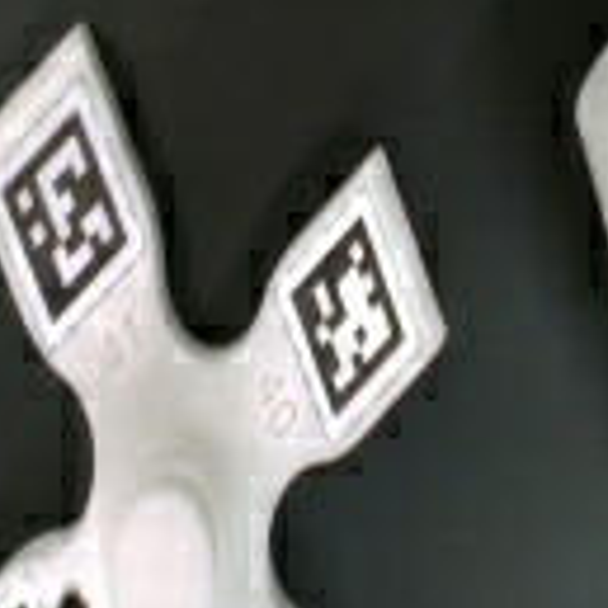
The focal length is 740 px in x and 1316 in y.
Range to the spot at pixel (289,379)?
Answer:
0.180 m.
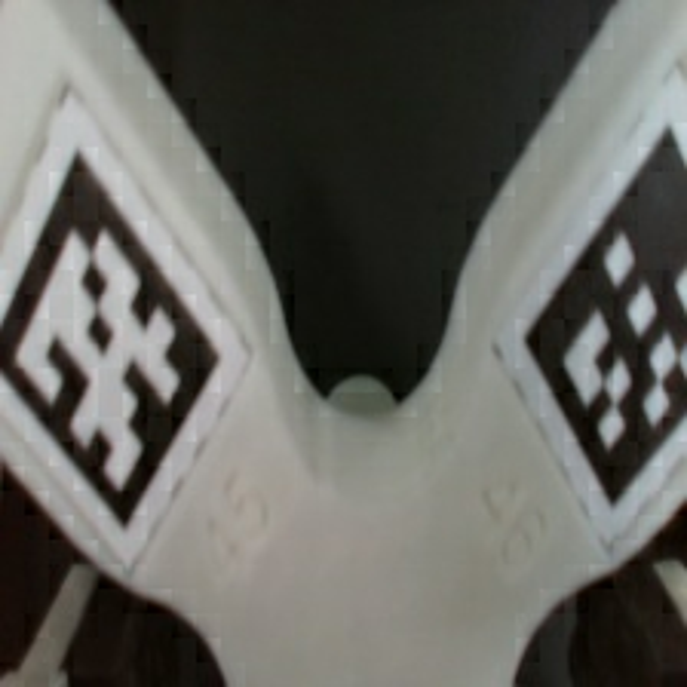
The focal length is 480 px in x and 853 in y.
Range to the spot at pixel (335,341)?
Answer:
0.113 m.
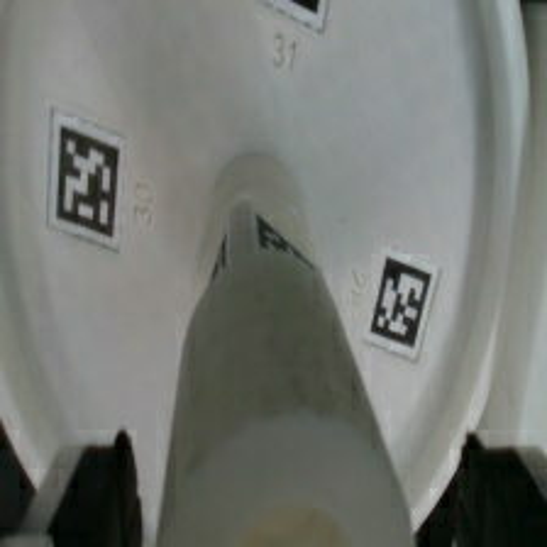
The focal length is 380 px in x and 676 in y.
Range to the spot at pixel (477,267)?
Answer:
0.159 m.
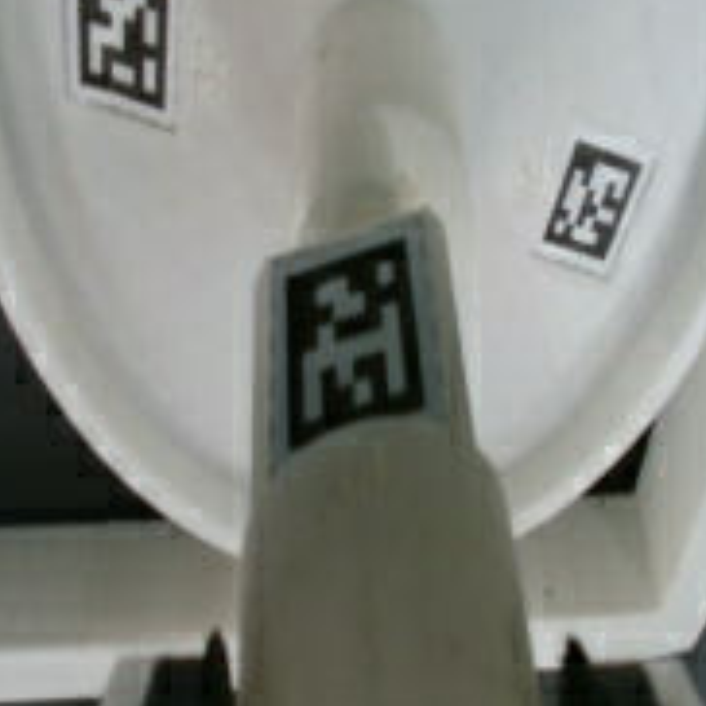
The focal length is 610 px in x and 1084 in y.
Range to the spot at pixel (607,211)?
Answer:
0.174 m.
